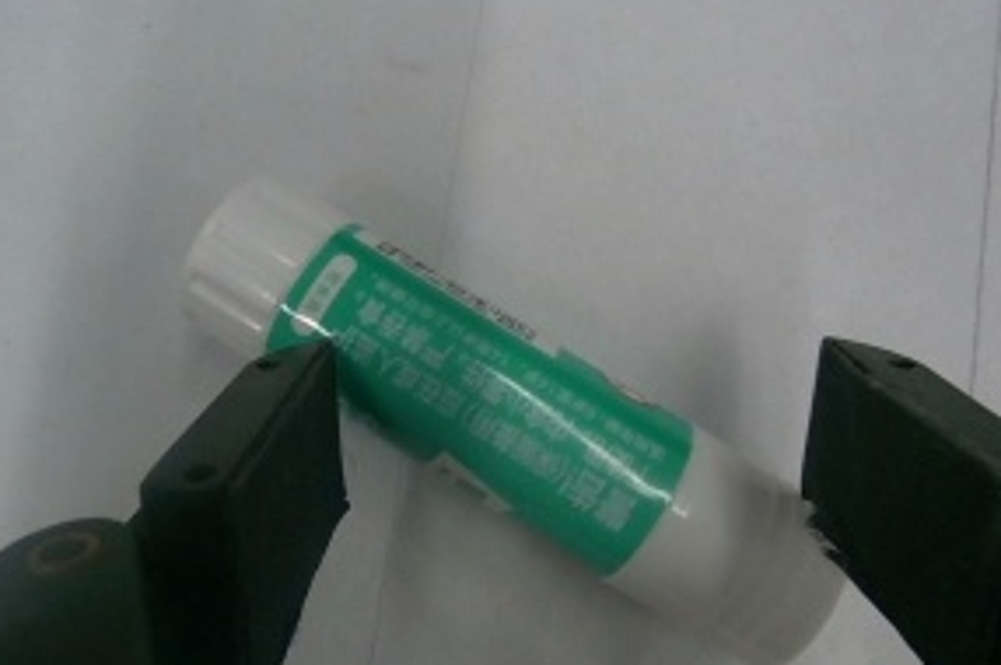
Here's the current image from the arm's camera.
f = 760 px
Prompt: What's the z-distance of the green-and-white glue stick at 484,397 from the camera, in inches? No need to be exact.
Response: 4 in

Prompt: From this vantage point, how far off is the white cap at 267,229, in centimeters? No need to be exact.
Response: 10 cm

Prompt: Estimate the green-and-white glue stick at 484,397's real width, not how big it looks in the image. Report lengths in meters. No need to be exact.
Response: 0.02 m

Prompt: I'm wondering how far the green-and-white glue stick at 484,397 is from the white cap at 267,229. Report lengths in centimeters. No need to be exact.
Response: 4 cm

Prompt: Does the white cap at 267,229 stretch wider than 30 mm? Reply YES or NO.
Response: NO

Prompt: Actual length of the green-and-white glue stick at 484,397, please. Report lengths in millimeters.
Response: 97 mm

